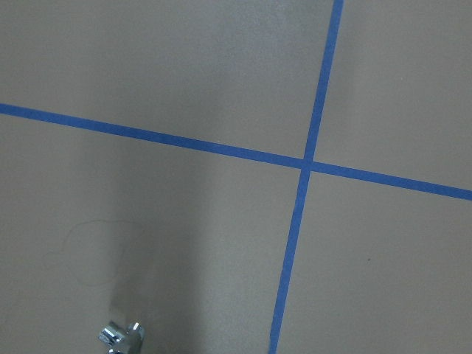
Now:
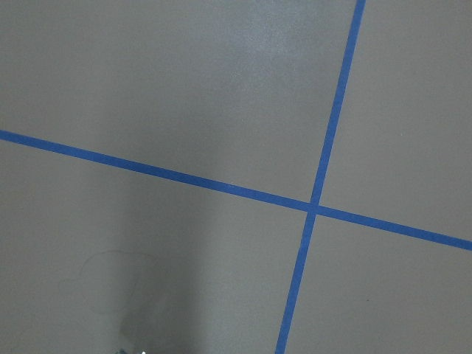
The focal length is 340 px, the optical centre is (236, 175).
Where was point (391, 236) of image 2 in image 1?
[392, 190]
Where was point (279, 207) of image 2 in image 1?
[270, 165]
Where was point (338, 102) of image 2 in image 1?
[330, 48]
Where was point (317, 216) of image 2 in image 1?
[311, 173]
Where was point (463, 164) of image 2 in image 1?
[469, 109]
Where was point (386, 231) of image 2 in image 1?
[386, 185]
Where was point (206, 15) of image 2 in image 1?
out of view
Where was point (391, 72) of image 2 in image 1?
[388, 11]
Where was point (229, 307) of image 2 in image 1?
[223, 273]
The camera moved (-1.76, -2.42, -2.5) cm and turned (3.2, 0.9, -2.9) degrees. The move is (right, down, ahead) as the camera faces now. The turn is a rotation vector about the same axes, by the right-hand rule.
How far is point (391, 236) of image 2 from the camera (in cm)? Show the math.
Same point in image 1: (392, 190)
Lens distortion: small
Without the rotation = (392, 190) rotated by (-3.2, -0.9, 2.9) degrees = (385, 217)
Disparity in y = 217 - 236 = -19 px
Pixels from centre = 217 - 175 = 42 px
Depth = (focal length * move down - pixels from centre * move ahead) / disparity = (340 * (-2.42) - 42 * (-2.5)) / (-19) = (-822.8 - (-105)) / (-19) = -717.8 / (-19) = 37.8 cm
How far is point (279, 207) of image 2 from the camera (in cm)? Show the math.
Same point in image 1: (270, 165)
Lens distortion: small
Without the rotation = (270, 165) rotated by (-3.2, -0.9, 2.9) degrees = (265, 186)
Disparity in y = 186 - 207 = -21 px
Pixels from centre = 186 - 175 = 11 px
Depth = (focal length * move down - pixels from centre * move ahead) / disparity = (340 * (-2.42) - 11 * (-2.5)) / (-21) = (-822.8 - (-27.5)) / (-21) = -795.3 / (-21) = 37.9 cm
